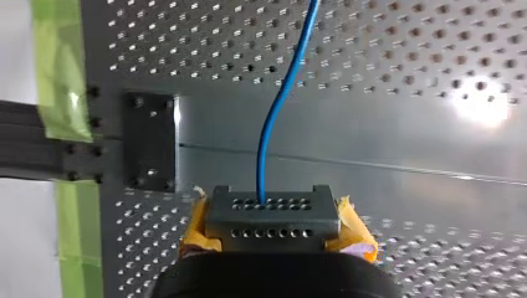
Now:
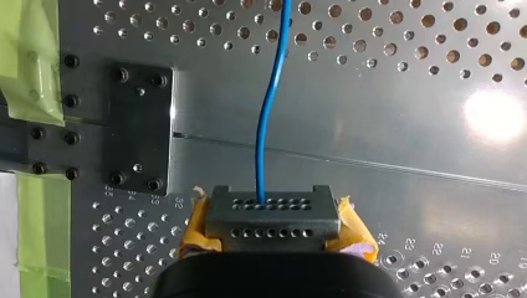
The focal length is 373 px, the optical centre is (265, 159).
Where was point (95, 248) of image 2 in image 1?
[120, 238]
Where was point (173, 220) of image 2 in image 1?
[182, 212]
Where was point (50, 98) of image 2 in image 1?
[79, 121]
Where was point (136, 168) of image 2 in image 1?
[151, 172]
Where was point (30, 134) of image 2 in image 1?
[65, 150]
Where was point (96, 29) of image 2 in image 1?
[112, 67]
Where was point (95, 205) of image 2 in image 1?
[118, 203]
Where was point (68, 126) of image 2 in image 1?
[96, 141]
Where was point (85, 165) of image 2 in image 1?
[109, 172]
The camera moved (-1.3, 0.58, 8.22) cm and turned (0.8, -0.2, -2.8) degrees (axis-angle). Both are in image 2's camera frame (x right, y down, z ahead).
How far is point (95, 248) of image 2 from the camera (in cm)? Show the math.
Match in image 1: (120, 238)
Lens distortion: small
Corrected for the turn = (120, 238) rotated by (-0.8, 0.2, 2.8) degrees = (117, 236)
Parallax in x = 117 - 95 = 22 px
Pixels from centre = 117 - 265 = -148 px
Depth = (focal length * move right - pixels from centre * move ahead) / parallax = (373 * (-1.3) - (-148) * 8.22) / 22 = (-484.9 - (-1216.56)) / 22 = 731.66 / 22 = 33.3 cm
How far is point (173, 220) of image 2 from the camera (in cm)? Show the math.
Match in image 1: (182, 212)
Lens distortion: small
Corrected for the turn = (182, 212) rotated by (-0.8, 0.2, 2.8) degrees = (181, 213)
Parallax in x = 181 - 173 = 8 px, too small to triangulate
Depth by eye ≈ 30.5 cm
